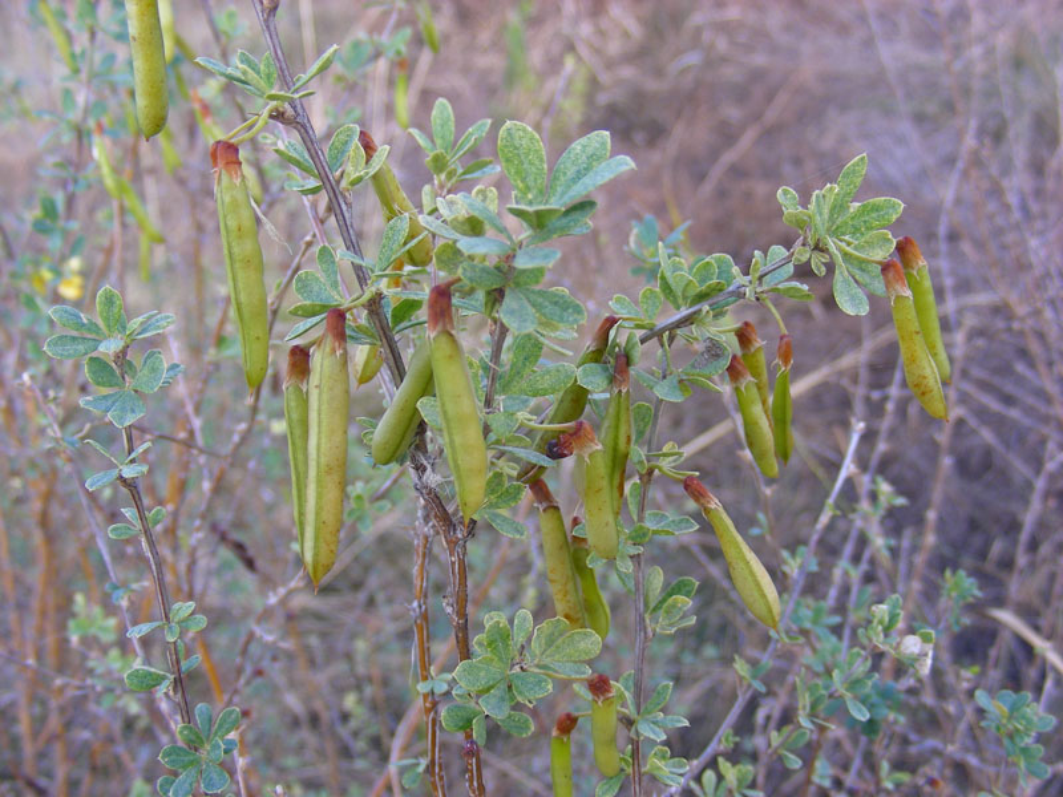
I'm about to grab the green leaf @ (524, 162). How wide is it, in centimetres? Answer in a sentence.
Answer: The real-world width of the green leaf @ (524, 162) is close to 0.7 cm.
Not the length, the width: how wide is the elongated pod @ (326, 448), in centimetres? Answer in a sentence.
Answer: The elongated pod @ (326, 448) is roughly 0.6 cm across.
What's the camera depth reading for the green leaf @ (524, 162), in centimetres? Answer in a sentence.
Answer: The distance from the camera to the green leaf @ (524, 162) is 16.5 cm.
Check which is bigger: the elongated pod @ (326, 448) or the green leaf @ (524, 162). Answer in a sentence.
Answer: Looking at the elongated pod @ (326, 448) and the green leaf @ (524, 162), the one that is larger in reality is the elongated pod.
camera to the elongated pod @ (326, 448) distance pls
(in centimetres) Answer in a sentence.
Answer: The elongated pod @ (326, 448) sits 16.5 cm from the camera.
